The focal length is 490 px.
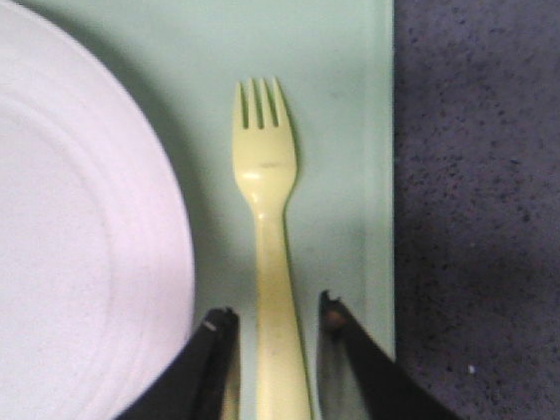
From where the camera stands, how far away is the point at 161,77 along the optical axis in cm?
20.6

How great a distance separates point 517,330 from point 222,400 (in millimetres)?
150

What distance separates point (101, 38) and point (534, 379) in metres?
0.226

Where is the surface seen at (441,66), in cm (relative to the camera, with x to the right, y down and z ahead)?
(6.8, -6.1, 21.0)

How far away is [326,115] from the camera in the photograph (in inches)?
8.11

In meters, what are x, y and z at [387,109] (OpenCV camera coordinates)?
(0.044, -0.041, 0.202)

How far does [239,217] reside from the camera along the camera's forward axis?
0.203 meters

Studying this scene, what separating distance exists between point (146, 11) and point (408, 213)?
13.9cm

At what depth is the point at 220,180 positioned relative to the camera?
8.04 inches

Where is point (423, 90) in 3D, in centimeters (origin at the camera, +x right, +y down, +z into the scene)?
(6.0, -5.0, 21.0)

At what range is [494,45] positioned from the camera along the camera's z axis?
0.211 meters

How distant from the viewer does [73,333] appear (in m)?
0.199

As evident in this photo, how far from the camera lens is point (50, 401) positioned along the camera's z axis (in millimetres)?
197

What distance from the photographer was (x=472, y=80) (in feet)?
0.689

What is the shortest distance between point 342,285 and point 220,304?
0.167 feet

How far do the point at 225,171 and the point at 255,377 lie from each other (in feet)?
0.281

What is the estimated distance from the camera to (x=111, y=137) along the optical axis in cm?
19.2

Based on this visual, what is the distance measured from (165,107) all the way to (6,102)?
6.4cm
